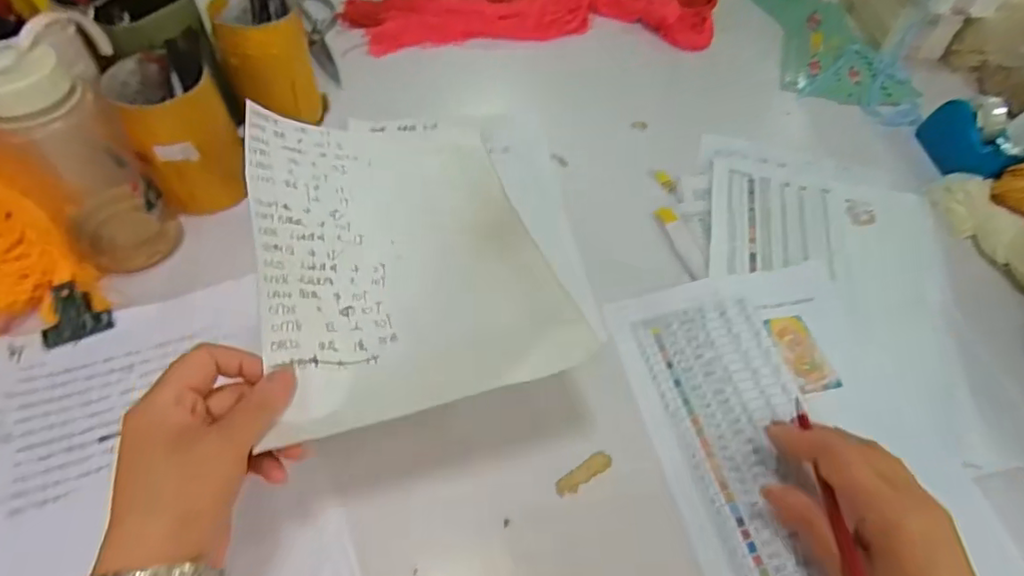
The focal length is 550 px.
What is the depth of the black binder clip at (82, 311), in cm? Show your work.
Edge pixels: (44, 328), (112, 328)
True span ~ 5.4 cm
Span in the image = 112 - 44 = 68 px
Distance = focal length * true span / span in the image = 550 * 5.4 / 68 = 43.7 cm
